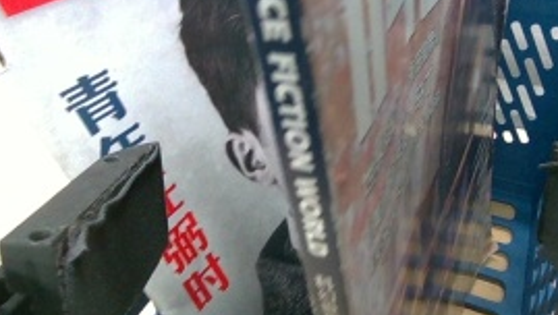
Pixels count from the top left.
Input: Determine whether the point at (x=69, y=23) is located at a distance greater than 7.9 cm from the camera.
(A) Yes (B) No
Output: (A) Yes
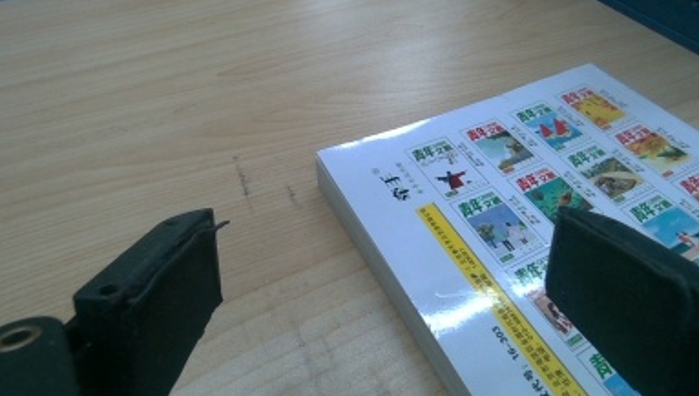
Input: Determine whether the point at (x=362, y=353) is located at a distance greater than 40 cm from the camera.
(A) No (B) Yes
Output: (A) No
